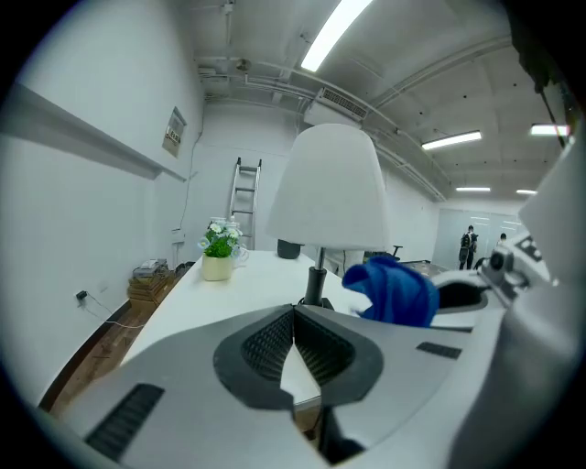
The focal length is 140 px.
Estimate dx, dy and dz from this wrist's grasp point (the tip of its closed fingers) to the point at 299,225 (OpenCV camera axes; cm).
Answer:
(0.1, -6.5, 4.7)

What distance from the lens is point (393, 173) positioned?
123.19 inches

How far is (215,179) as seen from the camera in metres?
2.05

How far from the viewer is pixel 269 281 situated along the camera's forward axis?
0.48 metres

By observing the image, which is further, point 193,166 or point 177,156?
point 193,166

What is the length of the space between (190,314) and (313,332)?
31.3 cm

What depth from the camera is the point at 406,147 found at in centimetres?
264.6

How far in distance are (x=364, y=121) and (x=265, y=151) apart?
2.08m

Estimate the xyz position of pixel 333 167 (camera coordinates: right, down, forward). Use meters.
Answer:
(0.050, -0.083, 0.152)

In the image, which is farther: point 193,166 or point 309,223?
point 193,166

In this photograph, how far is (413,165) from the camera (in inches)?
114.50

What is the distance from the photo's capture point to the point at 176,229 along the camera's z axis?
174.6cm

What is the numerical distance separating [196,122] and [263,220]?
2.04 meters

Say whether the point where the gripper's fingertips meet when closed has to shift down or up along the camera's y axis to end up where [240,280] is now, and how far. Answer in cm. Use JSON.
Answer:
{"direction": "down", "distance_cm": 9.9}

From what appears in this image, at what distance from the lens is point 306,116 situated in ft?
6.63

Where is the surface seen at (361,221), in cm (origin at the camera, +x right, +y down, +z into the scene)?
(7.6, -1.7, 14.2)

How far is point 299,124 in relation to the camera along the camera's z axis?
2.26 meters

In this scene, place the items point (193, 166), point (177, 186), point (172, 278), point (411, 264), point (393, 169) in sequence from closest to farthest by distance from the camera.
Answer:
1. point (172, 278)
2. point (177, 186)
3. point (193, 166)
4. point (393, 169)
5. point (411, 264)

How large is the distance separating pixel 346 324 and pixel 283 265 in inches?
24.36

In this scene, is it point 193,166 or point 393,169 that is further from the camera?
point 393,169

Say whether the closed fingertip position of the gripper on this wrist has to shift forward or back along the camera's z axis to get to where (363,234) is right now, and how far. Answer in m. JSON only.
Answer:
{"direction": "forward", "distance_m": 0.030}

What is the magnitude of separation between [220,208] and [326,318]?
2.46 meters

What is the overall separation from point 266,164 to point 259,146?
367 mm

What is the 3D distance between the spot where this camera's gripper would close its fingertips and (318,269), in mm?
148

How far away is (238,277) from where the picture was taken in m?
0.47

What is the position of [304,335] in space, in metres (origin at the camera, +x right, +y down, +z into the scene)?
(0.008, 0.063, 0.077)

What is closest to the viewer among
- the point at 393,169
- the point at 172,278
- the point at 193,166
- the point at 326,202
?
the point at 326,202
